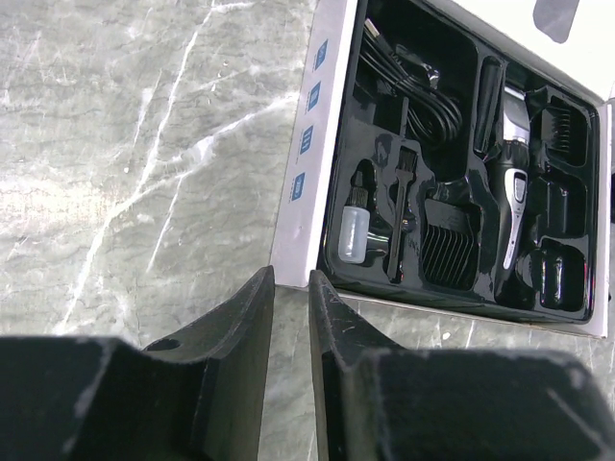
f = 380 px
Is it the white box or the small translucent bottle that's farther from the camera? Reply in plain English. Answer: The white box, by depth.
